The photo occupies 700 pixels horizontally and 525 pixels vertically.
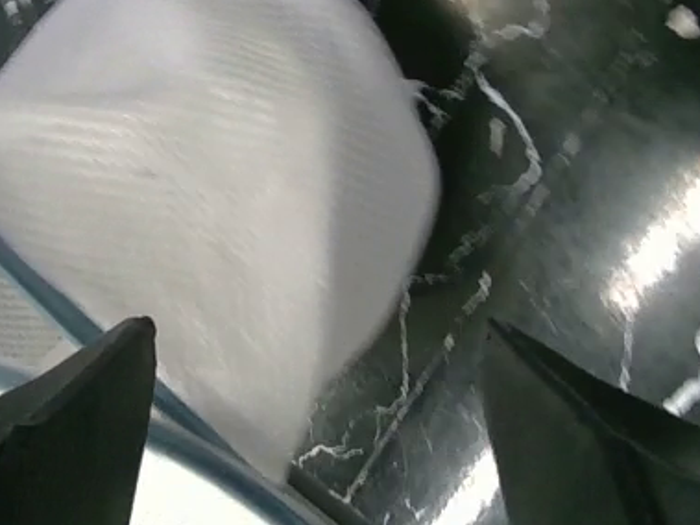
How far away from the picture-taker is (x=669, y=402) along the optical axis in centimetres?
25.0

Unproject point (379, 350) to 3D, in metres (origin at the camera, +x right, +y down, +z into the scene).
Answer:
(0.012, 0.037, 0.306)

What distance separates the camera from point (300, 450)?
1.168ft

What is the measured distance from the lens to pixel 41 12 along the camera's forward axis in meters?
0.330

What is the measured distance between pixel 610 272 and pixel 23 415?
19.8cm

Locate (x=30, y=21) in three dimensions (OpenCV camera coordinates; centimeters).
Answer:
(-15.3, -11.6, 33.6)

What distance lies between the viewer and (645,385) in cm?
25.3

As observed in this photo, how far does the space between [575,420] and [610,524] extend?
1.5 centimetres

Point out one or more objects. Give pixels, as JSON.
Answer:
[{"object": "bag", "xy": [187, 215]}]

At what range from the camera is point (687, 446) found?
0.085 m

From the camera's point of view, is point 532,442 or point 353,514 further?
point 353,514

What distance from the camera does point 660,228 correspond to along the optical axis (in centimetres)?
22.9

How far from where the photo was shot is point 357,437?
33.3cm

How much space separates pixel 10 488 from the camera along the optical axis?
0.266ft

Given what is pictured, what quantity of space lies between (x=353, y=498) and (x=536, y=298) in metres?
0.150

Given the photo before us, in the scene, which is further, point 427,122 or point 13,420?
point 427,122

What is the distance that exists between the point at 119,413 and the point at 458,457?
0.210 meters

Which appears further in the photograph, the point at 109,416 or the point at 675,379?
the point at 675,379
